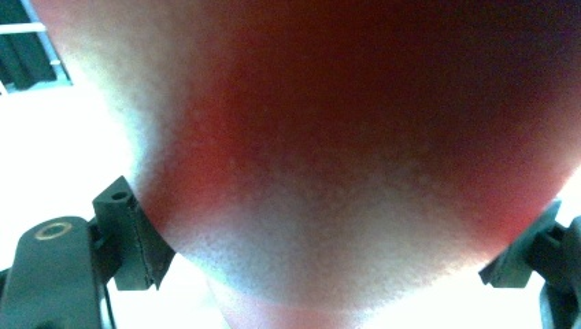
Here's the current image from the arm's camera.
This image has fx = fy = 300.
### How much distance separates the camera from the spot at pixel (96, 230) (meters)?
0.07 m

